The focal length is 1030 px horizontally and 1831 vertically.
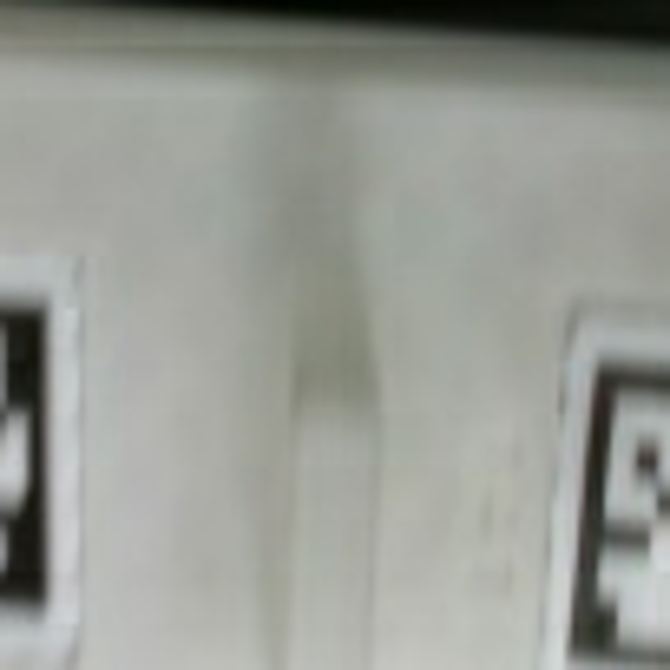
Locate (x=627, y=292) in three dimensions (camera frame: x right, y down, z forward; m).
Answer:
(0.029, -0.002, 0.105)

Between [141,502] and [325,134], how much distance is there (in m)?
0.029

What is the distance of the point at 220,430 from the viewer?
10.5cm

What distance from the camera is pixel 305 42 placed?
0.103 m

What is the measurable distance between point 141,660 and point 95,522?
0.010 metres

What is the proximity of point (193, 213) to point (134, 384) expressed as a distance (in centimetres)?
1.2

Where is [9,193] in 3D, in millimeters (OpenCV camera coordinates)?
(-32, -8, 98)

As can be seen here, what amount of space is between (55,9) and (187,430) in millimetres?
28

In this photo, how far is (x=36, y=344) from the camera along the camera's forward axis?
0.334 feet

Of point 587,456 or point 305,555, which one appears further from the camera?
point 587,456

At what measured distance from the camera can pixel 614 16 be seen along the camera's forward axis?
11.1cm

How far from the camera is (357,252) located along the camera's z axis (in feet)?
0.336

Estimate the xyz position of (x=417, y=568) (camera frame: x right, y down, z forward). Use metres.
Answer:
(0.008, 0.014, 0.110)

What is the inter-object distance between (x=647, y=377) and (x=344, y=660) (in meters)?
0.037

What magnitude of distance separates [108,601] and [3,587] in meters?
0.011

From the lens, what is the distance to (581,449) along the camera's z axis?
108 mm

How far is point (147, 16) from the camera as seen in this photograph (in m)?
0.104

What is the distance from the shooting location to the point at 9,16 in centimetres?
10.1

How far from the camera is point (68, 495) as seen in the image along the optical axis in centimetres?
10.5
